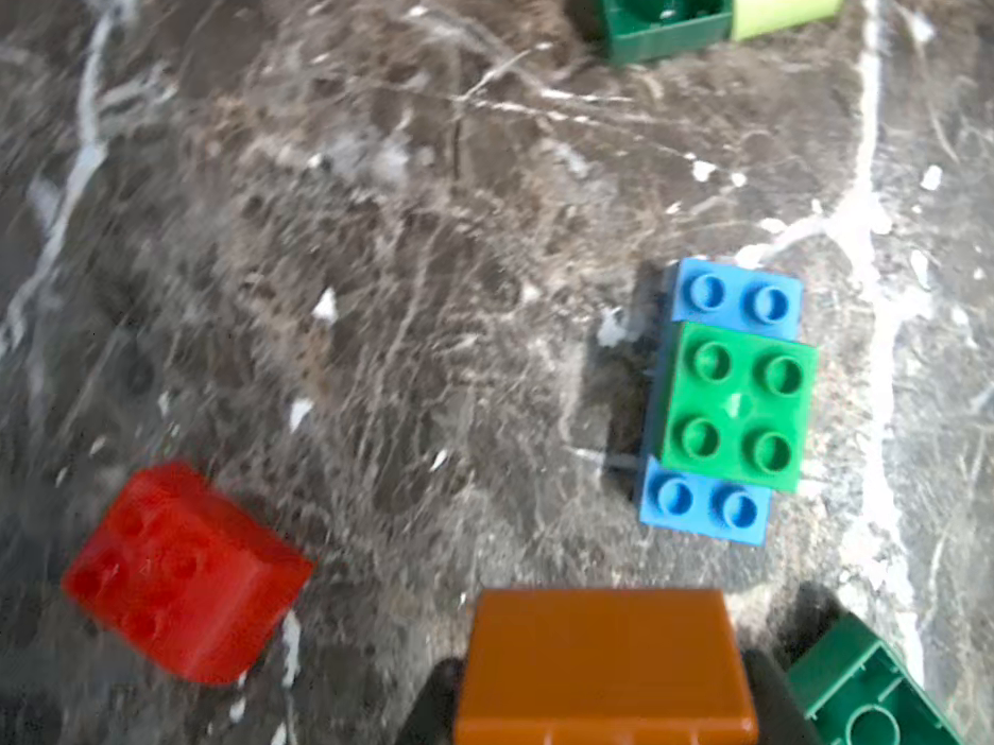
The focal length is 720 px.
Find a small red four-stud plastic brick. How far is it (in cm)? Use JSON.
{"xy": [183, 572], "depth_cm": 17.4}
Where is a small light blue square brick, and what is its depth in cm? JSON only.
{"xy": [700, 505], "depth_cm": 17.7}
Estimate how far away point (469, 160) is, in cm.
20.4
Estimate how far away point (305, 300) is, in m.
0.200
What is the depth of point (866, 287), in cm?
20.3
